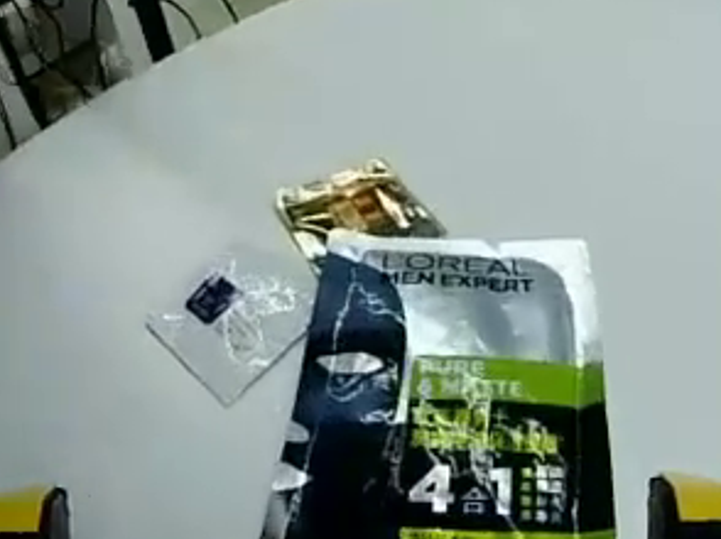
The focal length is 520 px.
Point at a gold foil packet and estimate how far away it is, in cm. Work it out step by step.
Position in the image: (366, 199)
Opposite edges: (288, 226), (412, 196)
Span in pixels = √((412 − 288)² + (226 − 196)²) = 128 px
Physical span ≈ 6.4 cm
Distance = focal length × physical span / span in pixels = 520 × 6.4 / 128 = 26.0 cm
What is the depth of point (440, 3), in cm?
44.5
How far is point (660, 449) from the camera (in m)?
0.159
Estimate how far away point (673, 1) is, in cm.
44.4
